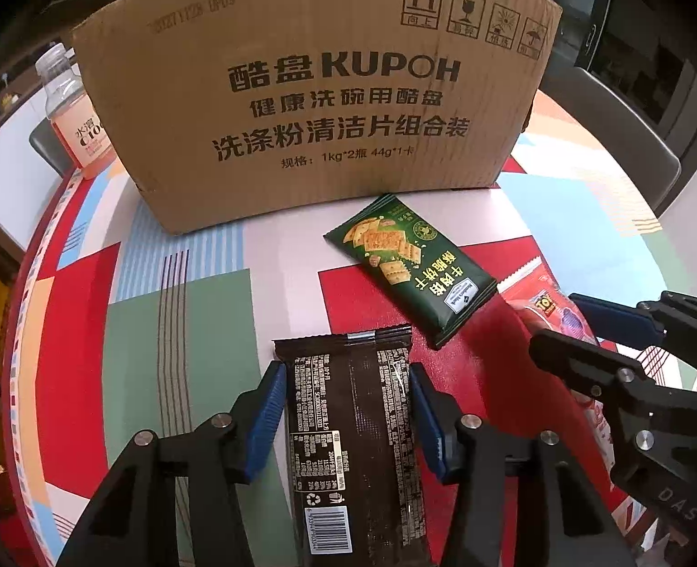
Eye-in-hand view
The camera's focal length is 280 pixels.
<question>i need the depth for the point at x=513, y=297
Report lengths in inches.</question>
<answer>About 4.2 inches</answer>
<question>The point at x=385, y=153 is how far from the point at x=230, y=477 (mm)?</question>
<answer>About 158 millimetres</answer>
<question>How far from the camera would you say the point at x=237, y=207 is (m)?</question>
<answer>About 0.150 metres</answer>
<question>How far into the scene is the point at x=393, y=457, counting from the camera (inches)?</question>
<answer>About 3.9 inches</answer>
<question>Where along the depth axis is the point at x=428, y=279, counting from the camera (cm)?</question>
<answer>About 13.5 centimetres</answer>
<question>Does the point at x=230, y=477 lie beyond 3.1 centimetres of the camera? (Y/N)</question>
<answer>Y</answer>
